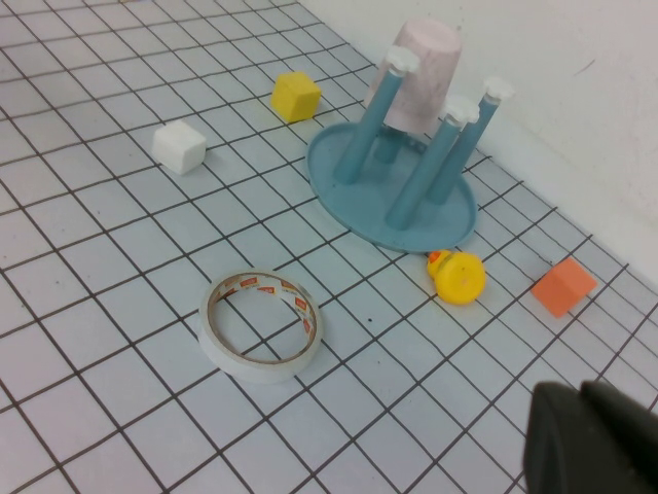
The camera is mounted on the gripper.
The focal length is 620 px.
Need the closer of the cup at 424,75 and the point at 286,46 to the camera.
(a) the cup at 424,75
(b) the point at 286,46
a
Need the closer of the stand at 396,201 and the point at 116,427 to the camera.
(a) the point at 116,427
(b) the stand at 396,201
a
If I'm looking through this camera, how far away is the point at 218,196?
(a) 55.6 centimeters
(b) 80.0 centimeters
a
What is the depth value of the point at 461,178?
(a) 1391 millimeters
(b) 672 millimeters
b
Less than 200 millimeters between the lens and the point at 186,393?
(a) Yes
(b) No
b
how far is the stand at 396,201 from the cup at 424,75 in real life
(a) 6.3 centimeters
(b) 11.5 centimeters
b
